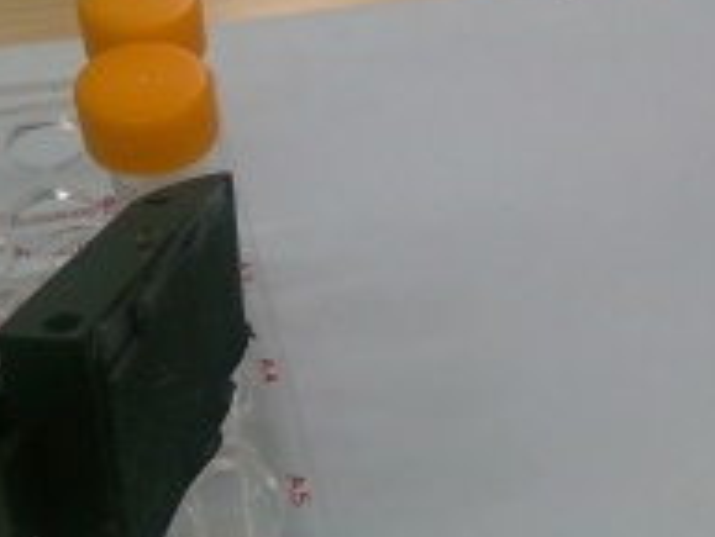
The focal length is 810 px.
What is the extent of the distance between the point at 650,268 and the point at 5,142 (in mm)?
195

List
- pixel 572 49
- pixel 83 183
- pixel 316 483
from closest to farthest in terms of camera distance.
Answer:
pixel 83 183 < pixel 316 483 < pixel 572 49

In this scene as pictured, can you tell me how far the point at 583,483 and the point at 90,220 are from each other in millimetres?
141

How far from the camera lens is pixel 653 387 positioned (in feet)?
0.77

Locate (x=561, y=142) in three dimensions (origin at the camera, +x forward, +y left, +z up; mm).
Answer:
(302, -79, 49)

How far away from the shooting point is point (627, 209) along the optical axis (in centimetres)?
28.1

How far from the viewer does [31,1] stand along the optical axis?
37.6 centimetres

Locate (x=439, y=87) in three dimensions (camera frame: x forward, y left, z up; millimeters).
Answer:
(319, -33, 73)

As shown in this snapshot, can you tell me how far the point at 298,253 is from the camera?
263 millimetres

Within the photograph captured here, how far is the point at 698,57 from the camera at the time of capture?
34.1cm

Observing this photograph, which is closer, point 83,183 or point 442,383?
point 83,183

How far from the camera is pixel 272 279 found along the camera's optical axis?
0.26 metres

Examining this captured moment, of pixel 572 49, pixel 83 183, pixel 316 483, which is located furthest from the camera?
pixel 572 49

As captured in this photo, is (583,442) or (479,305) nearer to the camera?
(583,442)

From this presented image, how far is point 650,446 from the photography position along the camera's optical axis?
0.22 metres

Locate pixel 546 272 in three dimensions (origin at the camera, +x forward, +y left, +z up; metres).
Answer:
(0.261, -0.063, -0.001)

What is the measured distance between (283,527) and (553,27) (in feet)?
0.81

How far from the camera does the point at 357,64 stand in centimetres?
32.5

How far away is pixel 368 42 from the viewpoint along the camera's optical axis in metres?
0.34

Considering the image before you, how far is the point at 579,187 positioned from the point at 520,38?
0.300ft

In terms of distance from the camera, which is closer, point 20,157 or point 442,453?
point 20,157

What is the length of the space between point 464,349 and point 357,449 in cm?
4.5

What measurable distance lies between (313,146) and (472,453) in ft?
0.42
